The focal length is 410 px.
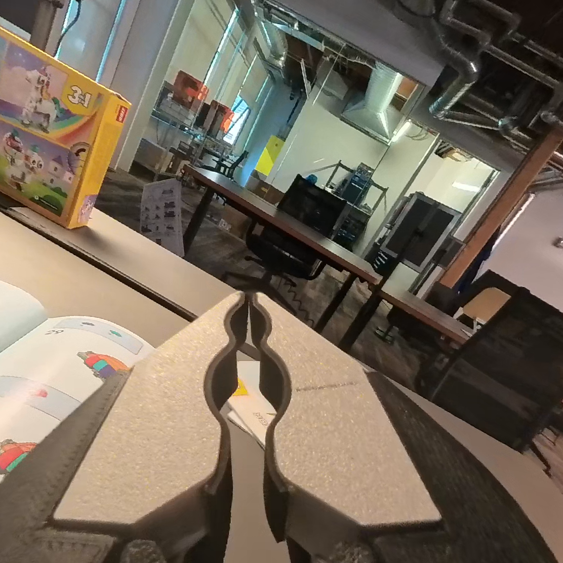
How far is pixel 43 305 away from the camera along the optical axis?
273 millimetres

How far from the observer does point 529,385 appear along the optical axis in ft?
6.01

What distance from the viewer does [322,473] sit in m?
0.07

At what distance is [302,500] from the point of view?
6.5 centimetres

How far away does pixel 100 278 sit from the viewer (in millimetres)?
363

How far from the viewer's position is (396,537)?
0.196 ft

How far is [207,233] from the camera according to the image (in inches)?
184.05

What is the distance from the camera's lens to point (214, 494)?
0.07 m

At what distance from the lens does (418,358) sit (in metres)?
4.42
